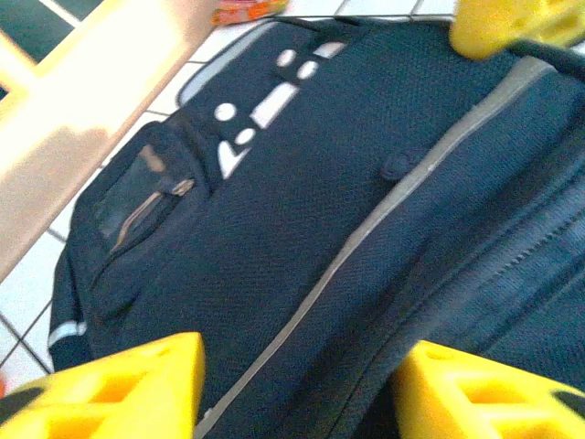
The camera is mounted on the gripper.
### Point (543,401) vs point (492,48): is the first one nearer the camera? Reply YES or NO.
YES

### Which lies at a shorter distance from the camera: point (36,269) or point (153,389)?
point (153,389)

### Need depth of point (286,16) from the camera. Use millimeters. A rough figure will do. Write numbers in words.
four hundred ninety-five millimetres

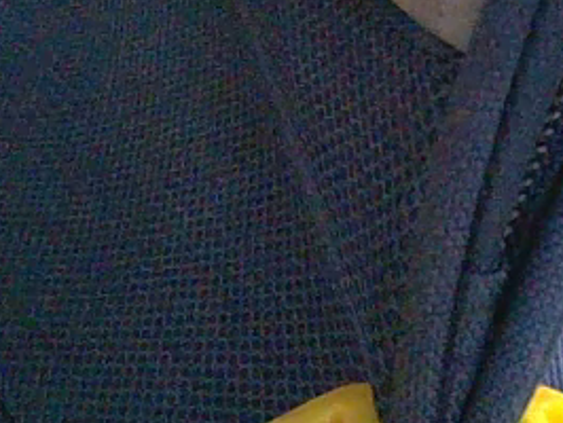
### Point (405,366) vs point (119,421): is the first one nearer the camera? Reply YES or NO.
YES

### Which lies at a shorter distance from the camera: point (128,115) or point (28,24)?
point (128,115)

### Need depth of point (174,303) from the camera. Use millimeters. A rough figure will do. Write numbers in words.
one hundred thirty-nine millimetres

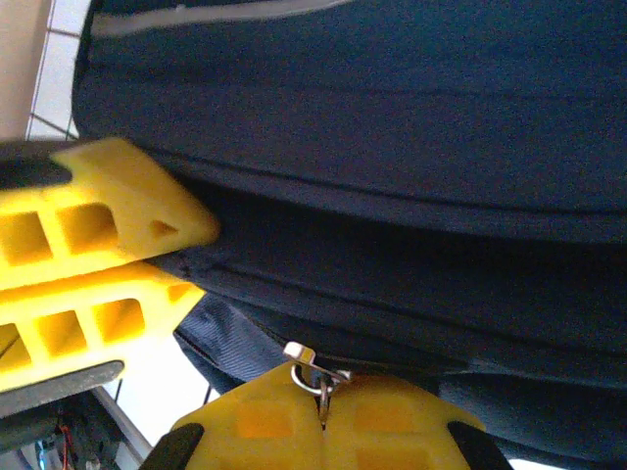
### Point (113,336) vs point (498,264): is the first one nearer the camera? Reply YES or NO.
NO

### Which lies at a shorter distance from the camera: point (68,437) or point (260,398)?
point (260,398)

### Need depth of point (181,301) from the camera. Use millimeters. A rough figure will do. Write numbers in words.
ninety-six millimetres

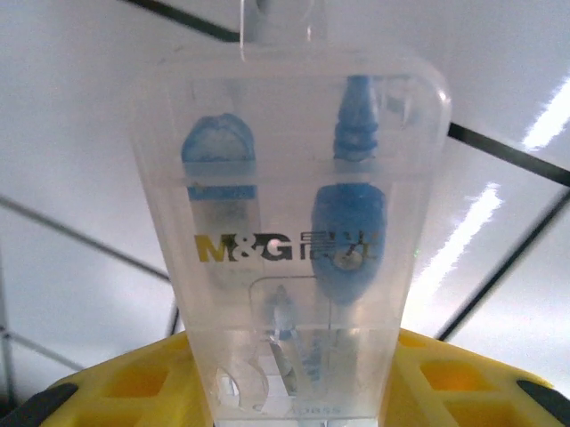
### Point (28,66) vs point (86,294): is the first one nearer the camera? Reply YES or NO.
YES

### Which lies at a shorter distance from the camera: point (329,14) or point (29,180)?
point (329,14)

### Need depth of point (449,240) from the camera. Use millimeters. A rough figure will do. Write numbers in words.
one hundred eleven millimetres

